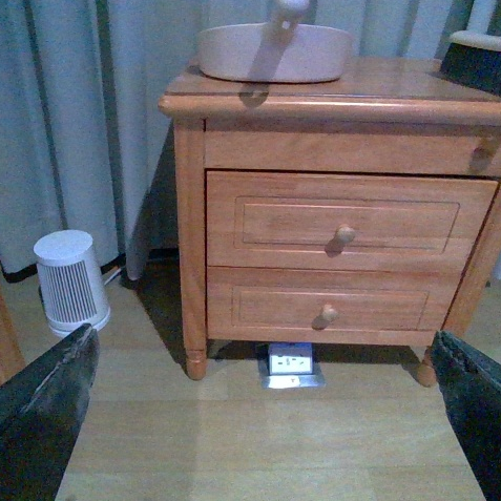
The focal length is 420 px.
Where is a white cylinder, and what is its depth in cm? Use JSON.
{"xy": [72, 280], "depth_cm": 79.2}
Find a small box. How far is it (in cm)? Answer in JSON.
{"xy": [291, 366], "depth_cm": 75.2}
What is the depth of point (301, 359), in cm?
76.3
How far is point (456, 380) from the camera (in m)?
0.090
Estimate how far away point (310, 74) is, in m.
0.520
